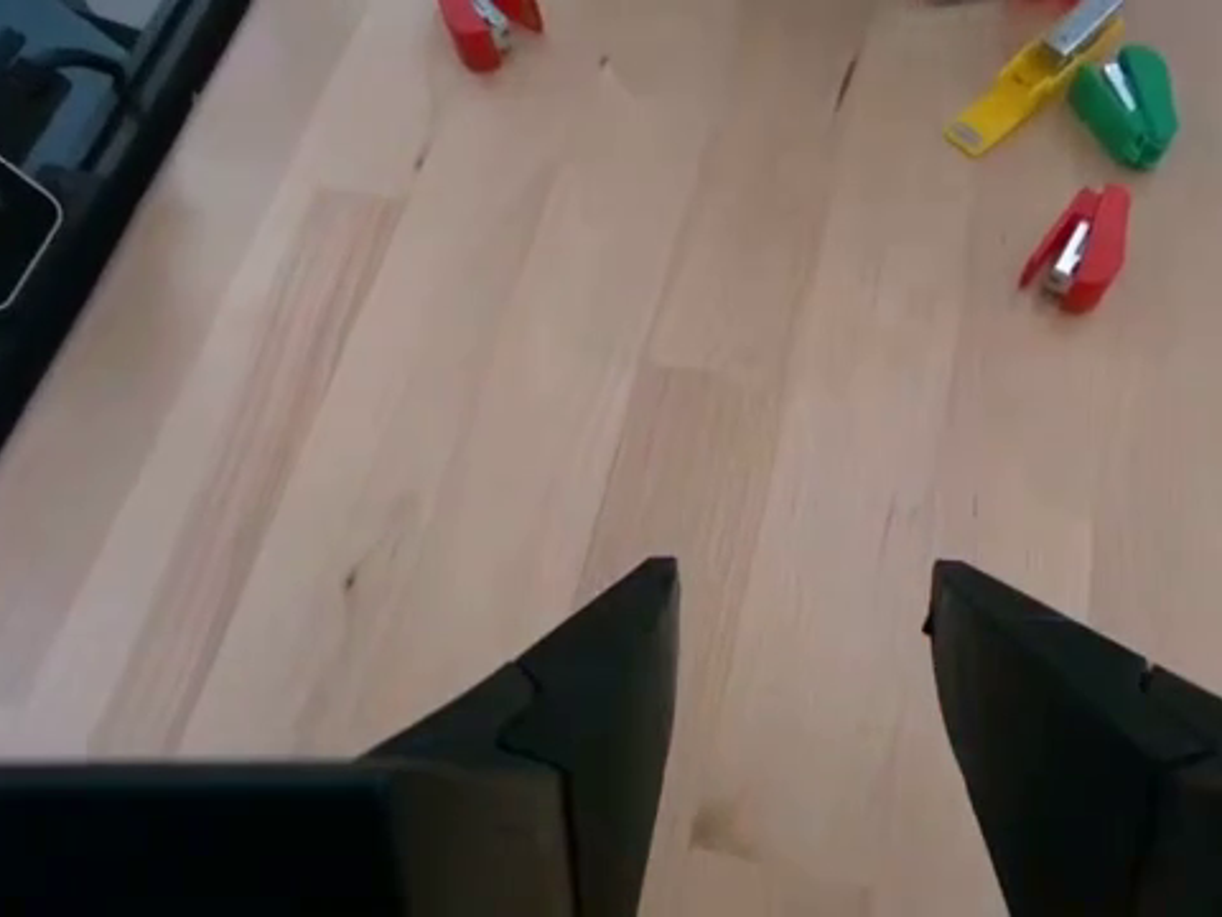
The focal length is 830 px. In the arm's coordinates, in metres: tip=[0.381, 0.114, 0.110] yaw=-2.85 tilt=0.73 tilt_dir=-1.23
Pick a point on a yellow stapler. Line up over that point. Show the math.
Yellow stapler: pixel (989, 118)
Spot straight below the gripper: (792, 693)
Error right in the picture: about 0.072 m
Error up in the picture: about 0.190 m
Picture right, in the arm's axes = (cos(yaw), sin(yaw)) = (cos(-2.85), sin(-2.85)) = (-0.958, -0.287)
Picture up, in the arm's axes = (-sin(yaw), cos(yaw)) = (0.287, -0.958)
Move = error right * picture right + error up * picture up = 0.072 * (-0.958, -0.287) + 0.190 * (0.287, -0.958) = (-0.014, -0.203) m
Target = tip + move = (0.381, 0.114) + (-0.014, -0.203) = (0.367, -0.089) m
Length of the move = sqrt((-0.014)^2 + (-0.203)^2) = 0.203 m
Lined up already (within 0.02 m)? 0.203 >= 0.02, so no
